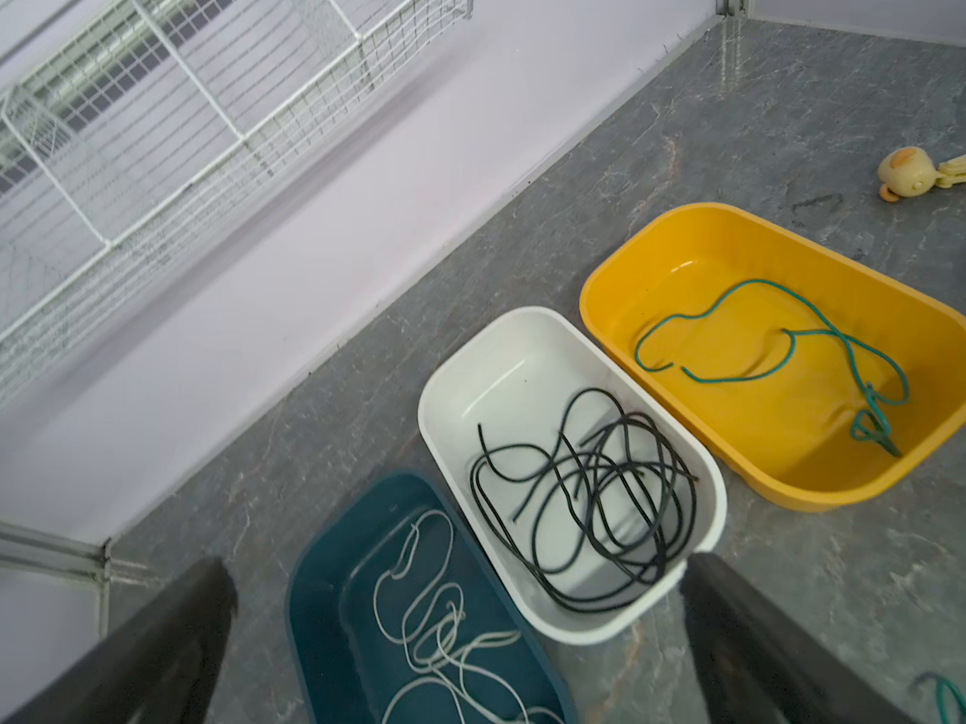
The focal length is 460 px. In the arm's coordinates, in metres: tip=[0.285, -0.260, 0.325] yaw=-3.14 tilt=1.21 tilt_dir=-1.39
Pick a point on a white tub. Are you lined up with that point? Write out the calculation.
White tub: at (491, 347)
Where the gripper would land if it went straight down: (631, 694)
Offset right in the image ≈ -0.062 m
Offset up in the image ≈ 0.259 m
Image right, in the arm's axes = (cos(yaw), sin(yaw)) = (cos(-3.14), sin(-3.14)) = (-1.000, -0.002)
Image up, in the arm's axes = (-sin(yaw), cos(yaw)) = (0.002, -1.000)
Move = offset right × image right + offset up × image up = -0.062 × (-1.000, -0.002) + 0.259 × (0.002, -1.000) = (0.063, -0.259) m
Target = tip + move = (0.285, -0.260) + (0.063, -0.259) = (0.348, -0.519) m
Distance to move = √(0.063² + (-0.259)²) = 0.267 m
Lined up (within 0.02 m)? 0.267 ≥ 0.02, so no
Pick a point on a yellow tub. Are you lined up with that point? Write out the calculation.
Yellow tub: at (702, 213)
Where the gripper would land if it went straight down: (631, 694)
Offset right in the image ≈ 0.156 m
Offset up in the image ≈ 0.321 m
Image right, in the arm's axes = (cos(yaw), sin(yaw)) = (cos(-3.14), sin(-3.14)) = (-1.000, -0.002)
Image up, in the arm's axes = (-sin(yaw), cos(yaw)) = (0.002, -1.000)
Move = offset right × image right + offset up × image up = 0.156 × (-1.000, -0.002) + 0.321 × (0.002, -1.000) = (-0.155, -0.321) m
Target = tip + move = (0.285, -0.260) + (-0.155, -0.321) = (0.130, -0.581) m
Distance to move = √((-0.155)² + (-0.321)²) = 0.356 m
Lined up (within 0.02 m)? 0.356 ≥ 0.02, so no
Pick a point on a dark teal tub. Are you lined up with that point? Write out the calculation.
Dark teal tub: at (324, 593)
Where the gripper would land if it went straight down: (631, 694)
Offset right in the image ≈ -0.249 m
Offset up in the image ≈ 0.075 m
Image right, in the arm's axes = (cos(yaw), sin(yaw)) = (cos(-3.14), sin(-3.14)) = (-1.000, -0.002)
Image up, in the arm's axes = (-sin(yaw), cos(yaw)) = (0.002, -1.000)
Move = offset right × image right + offset up × image up = -0.249 × (-1.000, -0.002) + 0.075 × (0.002, -1.000) = (0.249, -0.075) m
Target = tip + move = (0.285, -0.260) + (0.249, -0.075) = (0.534, -0.335) m
Distance to move = √(0.249² + (-0.075)²) = 0.260 m
Lined up (within 0.02 m)? 0.260 ≥ 0.02, so no
